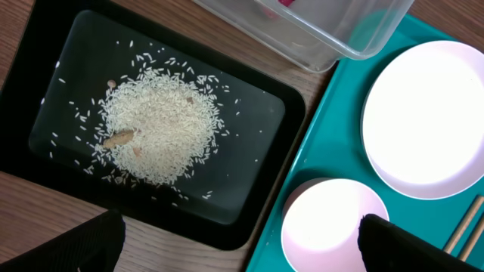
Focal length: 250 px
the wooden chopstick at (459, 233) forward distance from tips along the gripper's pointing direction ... 16 cm
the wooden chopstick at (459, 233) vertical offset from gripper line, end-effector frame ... down by 19 cm
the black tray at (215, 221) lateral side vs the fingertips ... left
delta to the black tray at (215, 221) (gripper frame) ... left by 3 cm, down by 15 cm and forward by 15 cm
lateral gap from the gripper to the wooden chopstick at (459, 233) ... right by 29 cm
